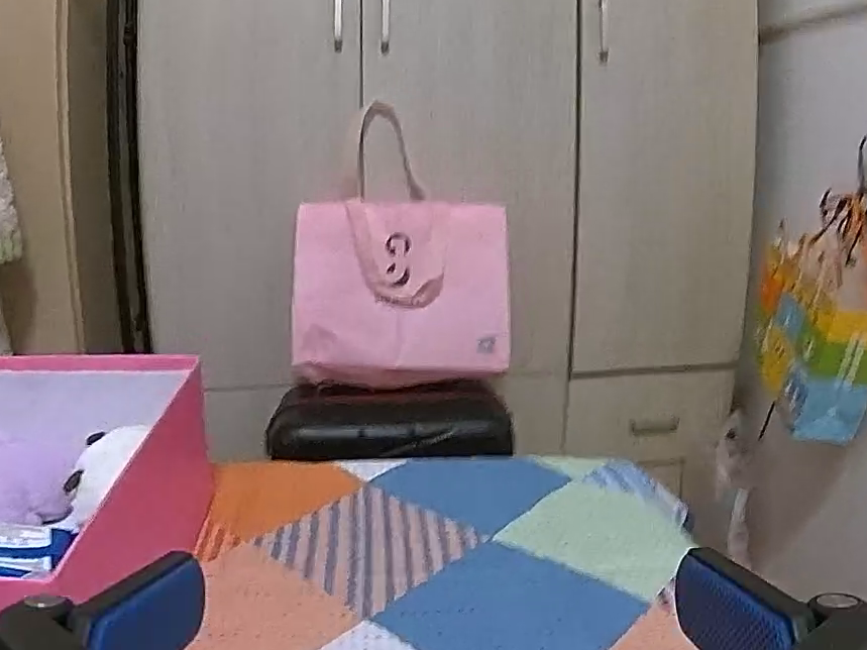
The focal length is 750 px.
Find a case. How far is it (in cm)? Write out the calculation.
Location: (390, 424)
Opposite edges: (267, 422), (510, 419)
Apparent size = √((510 - 267)² + (422 - 419)²) = 243 px
Physical size ≈ 35.8 cm
Distance = focal length · physical size / apparent size = 750 · 35.8 / 243 = 110.5 cm
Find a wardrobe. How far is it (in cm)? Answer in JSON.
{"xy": [445, 45], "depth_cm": 111.5}
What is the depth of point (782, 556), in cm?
122.9
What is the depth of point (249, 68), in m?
1.078
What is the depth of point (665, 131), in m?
1.217
